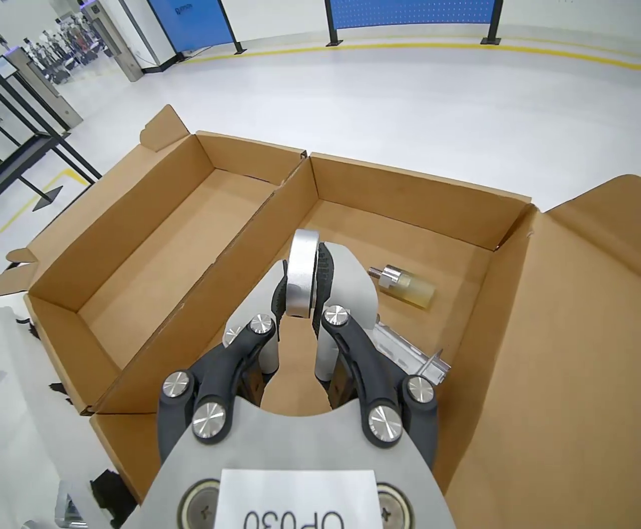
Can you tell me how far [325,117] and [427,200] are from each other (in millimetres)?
1720

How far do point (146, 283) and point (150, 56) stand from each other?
14.098 feet

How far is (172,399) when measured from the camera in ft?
0.23

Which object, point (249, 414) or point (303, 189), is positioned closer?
point (249, 414)

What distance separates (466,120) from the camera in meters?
1.33

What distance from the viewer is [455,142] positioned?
1.26 meters

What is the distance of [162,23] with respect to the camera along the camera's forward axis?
2.94m

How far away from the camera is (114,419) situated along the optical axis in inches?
7.46

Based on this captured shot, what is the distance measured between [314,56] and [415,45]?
937 millimetres

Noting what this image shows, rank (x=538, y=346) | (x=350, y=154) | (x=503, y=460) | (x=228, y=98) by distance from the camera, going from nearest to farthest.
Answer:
(x=503, y=460), (x=538, y=346), (x=350, y=154), (x=228, y=98)

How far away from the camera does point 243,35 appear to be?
110.30 inches

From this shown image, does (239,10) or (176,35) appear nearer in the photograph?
(239,10)

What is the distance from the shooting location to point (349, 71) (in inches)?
76.78

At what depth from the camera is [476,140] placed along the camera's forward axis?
1229 millimetres

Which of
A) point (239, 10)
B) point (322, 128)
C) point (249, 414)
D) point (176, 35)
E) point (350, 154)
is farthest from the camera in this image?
point (176, 35)

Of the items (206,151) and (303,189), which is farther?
(206,151)

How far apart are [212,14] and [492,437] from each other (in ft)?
13.35

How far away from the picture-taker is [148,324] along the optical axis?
28.0 cm

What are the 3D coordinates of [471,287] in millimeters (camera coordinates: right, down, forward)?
(153, 26, 218)

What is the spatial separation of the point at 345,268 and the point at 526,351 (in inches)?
5.08

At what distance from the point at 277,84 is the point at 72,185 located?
6.393 ft

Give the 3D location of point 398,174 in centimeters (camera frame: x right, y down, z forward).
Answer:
(8.9, -8.2, 23.1)

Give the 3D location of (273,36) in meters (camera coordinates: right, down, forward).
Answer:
(-0.362, -2.539, 2.658)
